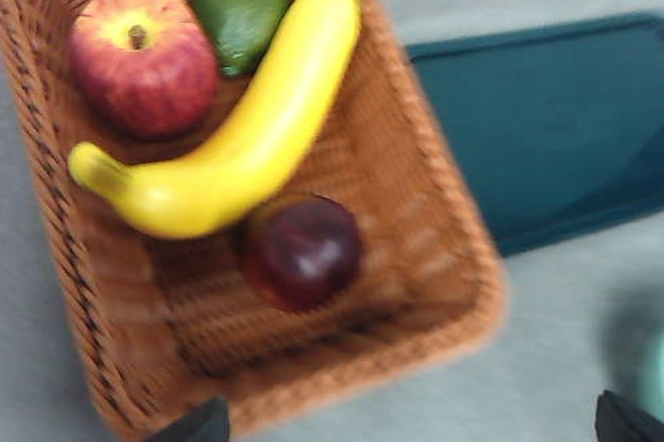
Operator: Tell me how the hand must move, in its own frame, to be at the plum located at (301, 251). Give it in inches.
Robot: left 2.1 / down 0.9 / forward 6.5
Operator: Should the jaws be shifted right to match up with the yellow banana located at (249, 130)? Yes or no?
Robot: No
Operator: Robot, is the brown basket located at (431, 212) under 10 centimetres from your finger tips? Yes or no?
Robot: No
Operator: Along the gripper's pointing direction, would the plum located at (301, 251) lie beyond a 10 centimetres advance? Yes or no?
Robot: Yes
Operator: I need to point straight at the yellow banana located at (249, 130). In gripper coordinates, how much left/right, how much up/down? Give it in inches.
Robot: left 3.4 / up 1.0
